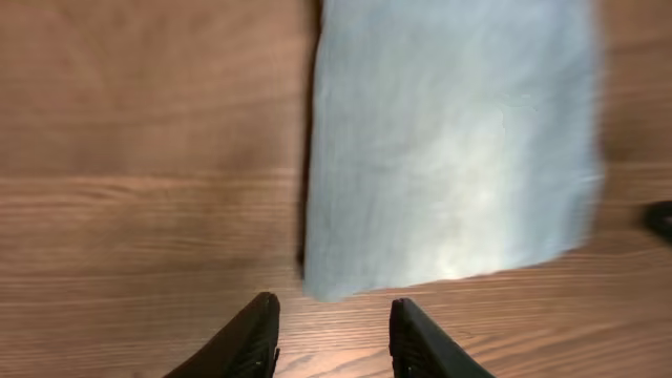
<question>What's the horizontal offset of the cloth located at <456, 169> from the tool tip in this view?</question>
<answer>right: 10.6 cm</answer>
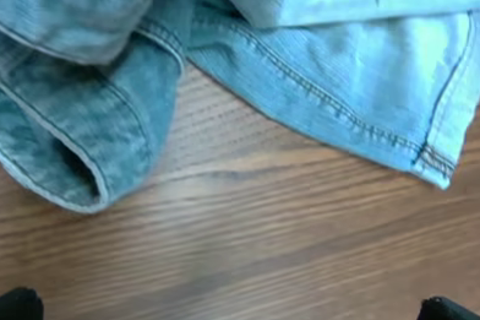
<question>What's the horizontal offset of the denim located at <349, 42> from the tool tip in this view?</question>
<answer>right: 8.4 cm</answer>
